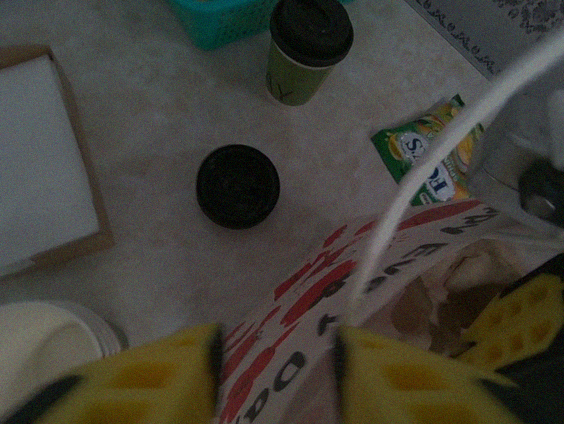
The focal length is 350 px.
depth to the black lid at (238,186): 38.3 cm
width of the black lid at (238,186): 8.9 cm
